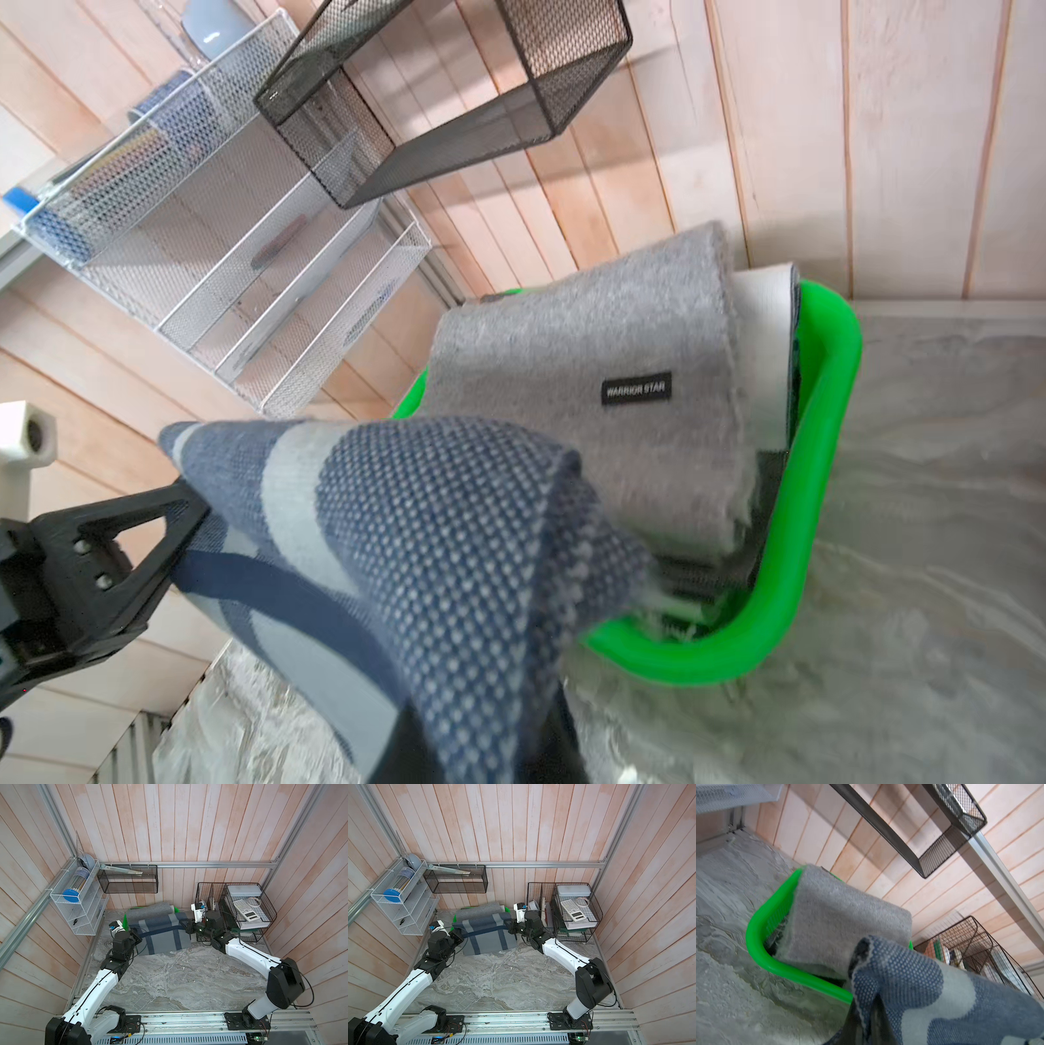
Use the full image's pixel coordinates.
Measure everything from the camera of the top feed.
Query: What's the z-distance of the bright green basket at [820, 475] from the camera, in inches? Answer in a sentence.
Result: The range from the camera to the bright green basket at [820, 475] is 10 in.
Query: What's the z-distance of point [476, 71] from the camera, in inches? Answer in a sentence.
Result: The range from the camera to point [476, 71] is 18 in.
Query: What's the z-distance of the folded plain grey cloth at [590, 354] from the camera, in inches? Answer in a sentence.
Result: The range from the camera to the folded plain grey cloth at [590, 354] is 13 in.
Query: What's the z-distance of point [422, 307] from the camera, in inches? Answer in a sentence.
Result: The range from the camera to point [422, 307] is 29 in.
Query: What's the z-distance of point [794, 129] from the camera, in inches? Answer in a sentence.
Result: The range from the camera to point [794, 129] is 15 in.
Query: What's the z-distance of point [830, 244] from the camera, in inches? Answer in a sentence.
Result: The range from the camera to point [830, 244] is 17 in.
